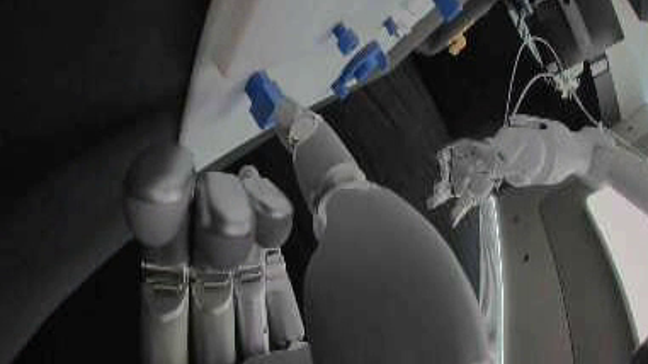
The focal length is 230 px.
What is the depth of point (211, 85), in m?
0.107
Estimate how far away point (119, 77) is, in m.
0.064
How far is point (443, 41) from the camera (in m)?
1.109
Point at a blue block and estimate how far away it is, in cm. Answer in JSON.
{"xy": [262, 94], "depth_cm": 12.0}
